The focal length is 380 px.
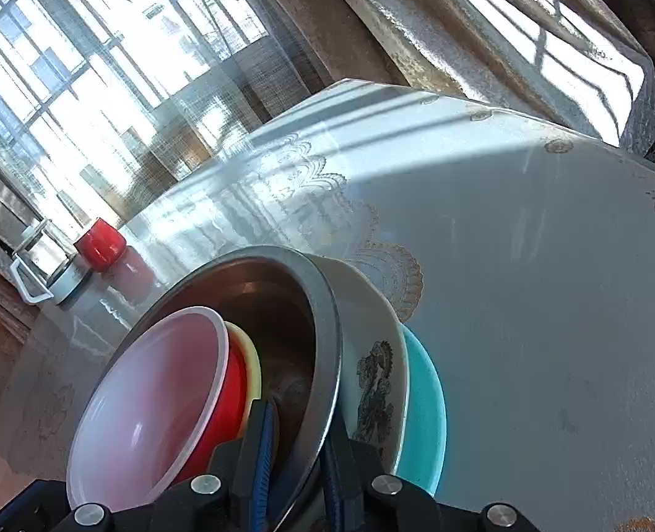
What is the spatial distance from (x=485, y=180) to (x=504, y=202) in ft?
0.12

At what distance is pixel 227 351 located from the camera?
134 millimetres

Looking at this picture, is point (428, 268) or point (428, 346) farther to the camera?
point (428, 268)

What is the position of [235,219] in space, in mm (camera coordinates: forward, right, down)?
(482, -118, -62)

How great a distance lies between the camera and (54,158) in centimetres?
100.1

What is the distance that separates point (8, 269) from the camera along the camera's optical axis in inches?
36.17

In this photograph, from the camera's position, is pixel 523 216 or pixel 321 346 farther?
pixel 523 216

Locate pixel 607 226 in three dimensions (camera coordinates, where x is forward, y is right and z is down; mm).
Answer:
(195, 179, -31)

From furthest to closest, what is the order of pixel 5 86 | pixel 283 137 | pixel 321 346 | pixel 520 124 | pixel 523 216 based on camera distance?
pixel 5 86
pixel 283 137
pixel 520 124
pixel 523 216
pixel 321 346

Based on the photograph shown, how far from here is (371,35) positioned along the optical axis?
88.7 centimetres

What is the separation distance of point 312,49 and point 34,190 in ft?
3.23

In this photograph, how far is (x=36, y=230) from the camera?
63.0 cm

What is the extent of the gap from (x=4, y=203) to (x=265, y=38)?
3.222 ft

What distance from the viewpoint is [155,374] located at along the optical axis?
0.583ft

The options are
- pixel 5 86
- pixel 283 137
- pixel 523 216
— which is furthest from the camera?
pixel 5 86

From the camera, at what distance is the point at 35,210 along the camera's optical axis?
97.5 cm

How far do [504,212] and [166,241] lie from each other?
1.637 feet

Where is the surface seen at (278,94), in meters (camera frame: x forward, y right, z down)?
(1.066, -0.138, -0.524)

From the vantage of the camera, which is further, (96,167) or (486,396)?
(96,167)

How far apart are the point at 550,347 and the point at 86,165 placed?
4.188ft

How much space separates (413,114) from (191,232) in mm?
354

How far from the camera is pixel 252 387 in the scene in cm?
12.6

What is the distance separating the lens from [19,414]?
1.383 ft
